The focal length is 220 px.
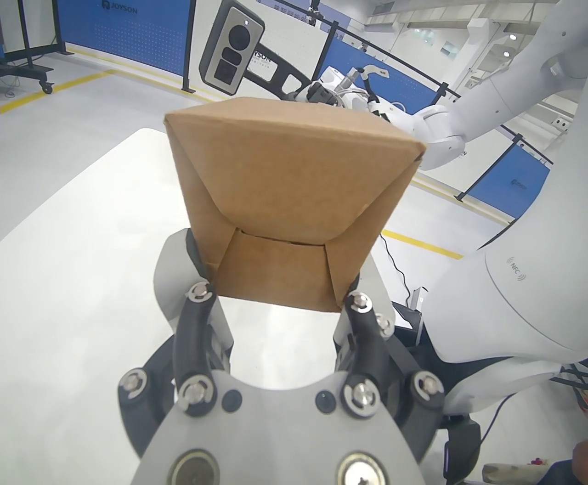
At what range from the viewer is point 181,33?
2.231 meters

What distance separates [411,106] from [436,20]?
2722 mm

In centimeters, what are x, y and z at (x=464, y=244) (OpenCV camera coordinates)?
(208.7, -2.8, 241.0)

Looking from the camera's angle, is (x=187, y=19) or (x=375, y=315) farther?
(x=187, y=19)

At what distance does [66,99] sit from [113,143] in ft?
2.609

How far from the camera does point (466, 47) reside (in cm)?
320.0

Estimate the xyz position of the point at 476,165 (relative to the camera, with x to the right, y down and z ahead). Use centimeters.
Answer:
(293.5, -122.2, 312.5)

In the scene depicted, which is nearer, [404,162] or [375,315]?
[404,162]

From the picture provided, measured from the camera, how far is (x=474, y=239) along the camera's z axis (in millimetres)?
2596

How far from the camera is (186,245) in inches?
3.78

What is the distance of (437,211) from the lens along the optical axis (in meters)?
2.775

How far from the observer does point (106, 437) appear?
20.3 cm

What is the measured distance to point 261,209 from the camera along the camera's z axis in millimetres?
81

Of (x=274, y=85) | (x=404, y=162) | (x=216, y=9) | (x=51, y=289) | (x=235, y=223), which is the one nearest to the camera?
(x=404, y=162)

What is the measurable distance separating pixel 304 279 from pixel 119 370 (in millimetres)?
279

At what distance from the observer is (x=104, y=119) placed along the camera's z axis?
1631mm

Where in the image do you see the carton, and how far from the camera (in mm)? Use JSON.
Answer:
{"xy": [295, 180], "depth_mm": 73}

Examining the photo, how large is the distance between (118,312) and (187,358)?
0.296 metres
